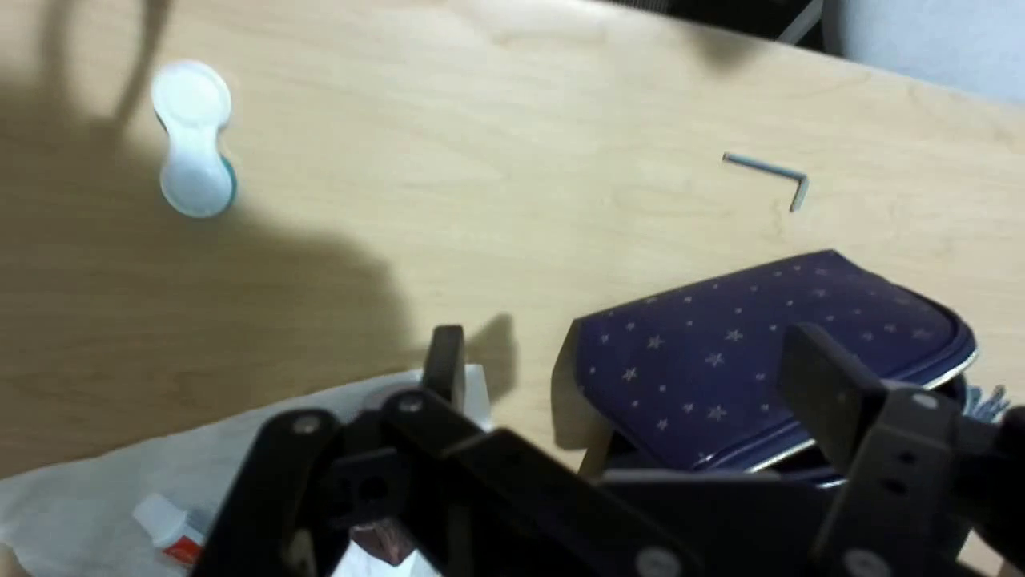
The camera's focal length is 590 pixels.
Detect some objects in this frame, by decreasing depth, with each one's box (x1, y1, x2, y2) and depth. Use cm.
- white paper towel: [0, 365, 491, 577]; 32.2 cm
- navy blue star pouch: [574, 251, 976, 471]; 29.0 cm
- white contact lens case: [151, 61, 237, 218]; 26.5 cm

